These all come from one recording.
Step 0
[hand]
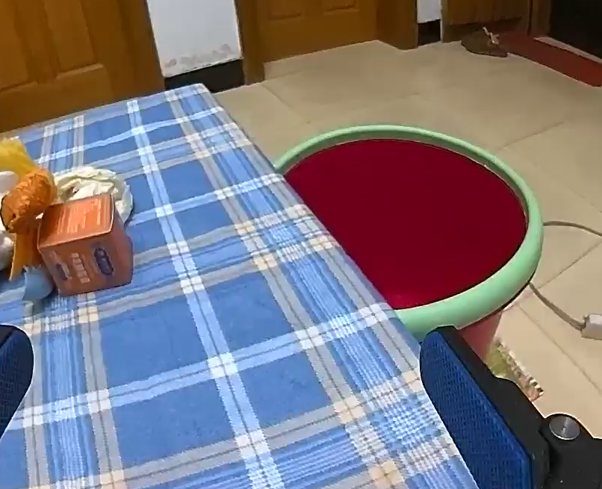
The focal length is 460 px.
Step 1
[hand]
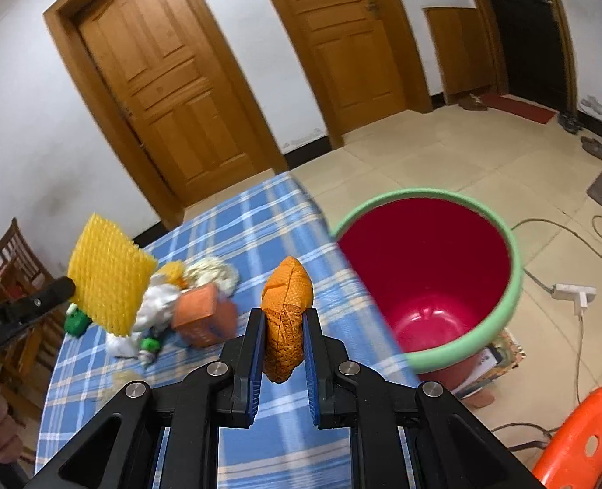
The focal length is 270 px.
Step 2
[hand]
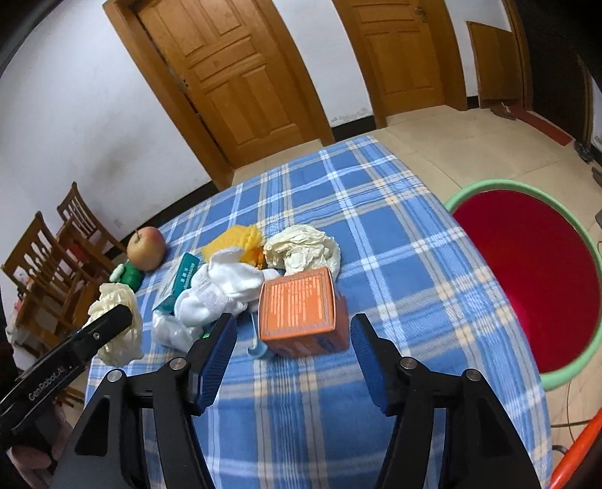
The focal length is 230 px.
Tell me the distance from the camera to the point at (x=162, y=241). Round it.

33 cm

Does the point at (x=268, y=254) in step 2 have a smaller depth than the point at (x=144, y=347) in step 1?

yes

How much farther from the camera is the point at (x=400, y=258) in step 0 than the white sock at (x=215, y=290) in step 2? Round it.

37 cm

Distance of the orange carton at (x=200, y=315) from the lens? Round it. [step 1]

23 cm

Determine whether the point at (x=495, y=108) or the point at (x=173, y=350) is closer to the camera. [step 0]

the point at (x=173, y=350)

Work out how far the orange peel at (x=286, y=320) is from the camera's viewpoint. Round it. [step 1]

11 cm

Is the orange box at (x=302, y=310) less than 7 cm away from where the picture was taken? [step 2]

no

